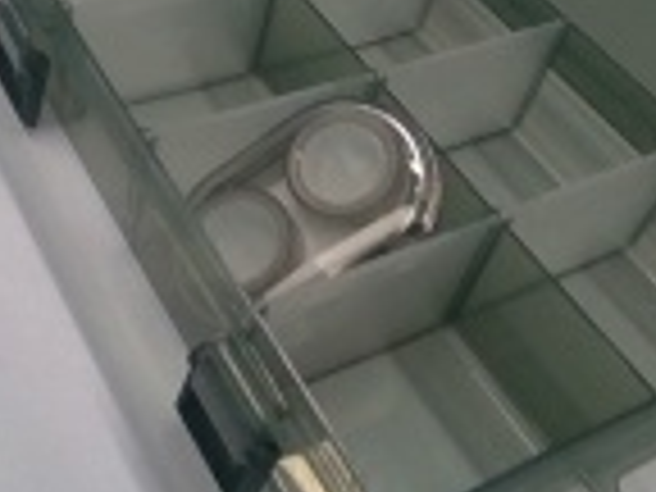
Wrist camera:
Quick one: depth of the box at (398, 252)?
Around 21.1 cm
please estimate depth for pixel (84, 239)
Around 24.5 cm
